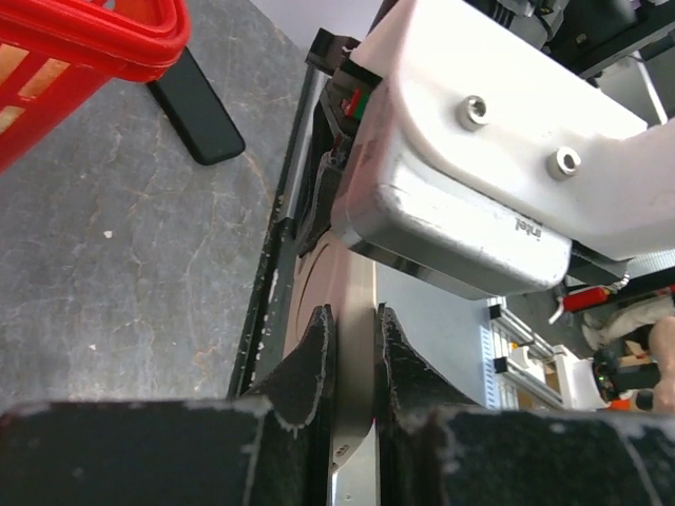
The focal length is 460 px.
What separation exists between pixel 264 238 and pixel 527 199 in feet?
1.555

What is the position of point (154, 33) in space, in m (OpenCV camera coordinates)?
(-0.074, -0.090, 0.189)

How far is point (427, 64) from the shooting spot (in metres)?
0.075

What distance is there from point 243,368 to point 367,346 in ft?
1.227

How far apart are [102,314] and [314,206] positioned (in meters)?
0.264

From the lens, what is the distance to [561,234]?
0.081 m

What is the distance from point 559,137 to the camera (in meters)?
0.079

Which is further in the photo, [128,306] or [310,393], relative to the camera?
[128,306]

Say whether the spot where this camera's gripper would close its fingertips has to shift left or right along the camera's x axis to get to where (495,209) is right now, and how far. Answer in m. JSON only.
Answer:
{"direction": "right", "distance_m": 0.021}

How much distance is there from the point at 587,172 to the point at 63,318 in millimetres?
378

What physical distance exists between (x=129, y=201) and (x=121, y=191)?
11 mm

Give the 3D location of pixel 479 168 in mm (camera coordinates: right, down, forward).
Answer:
(23, -14, 74)

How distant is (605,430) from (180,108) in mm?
532

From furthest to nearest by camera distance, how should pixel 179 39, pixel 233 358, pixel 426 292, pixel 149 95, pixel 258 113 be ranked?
pixel 426 292 → pixel 258 113 → pixel 149 95 → pixel 233 358 → pixel 179 39

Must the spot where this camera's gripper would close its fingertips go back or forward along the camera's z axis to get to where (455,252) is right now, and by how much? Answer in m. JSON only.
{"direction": "back", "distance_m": 0.071}

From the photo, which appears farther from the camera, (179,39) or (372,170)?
(179,39)

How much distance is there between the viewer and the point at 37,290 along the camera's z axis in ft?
1.144

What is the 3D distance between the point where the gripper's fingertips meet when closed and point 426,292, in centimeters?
61.9

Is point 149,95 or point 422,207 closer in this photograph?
point 422,207

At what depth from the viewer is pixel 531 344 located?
951 millimetres

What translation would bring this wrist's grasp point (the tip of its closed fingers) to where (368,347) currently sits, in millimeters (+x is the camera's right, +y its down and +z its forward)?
(0, 2, -47)

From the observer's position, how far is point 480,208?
0.076 m

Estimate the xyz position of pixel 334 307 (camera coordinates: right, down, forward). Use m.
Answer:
(-0.001, 0.017, 0.144)

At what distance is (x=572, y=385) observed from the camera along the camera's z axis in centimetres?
97.0

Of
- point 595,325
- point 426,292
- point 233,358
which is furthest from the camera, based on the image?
point 595,325

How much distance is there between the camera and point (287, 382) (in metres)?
0.084

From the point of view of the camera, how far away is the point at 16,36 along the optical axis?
0.167 meters
